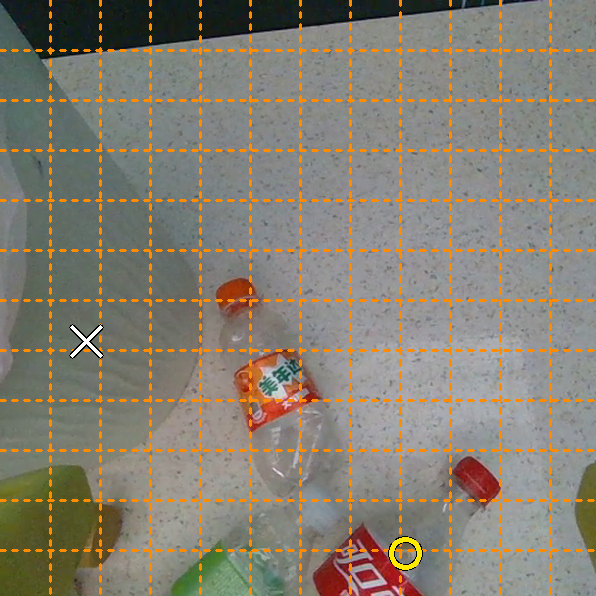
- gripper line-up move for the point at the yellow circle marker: right: 46 mm and down: 188 mm
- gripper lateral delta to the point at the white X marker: left: 115 mm
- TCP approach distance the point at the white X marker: 132 mm
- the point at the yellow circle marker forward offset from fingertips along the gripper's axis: 128 mm
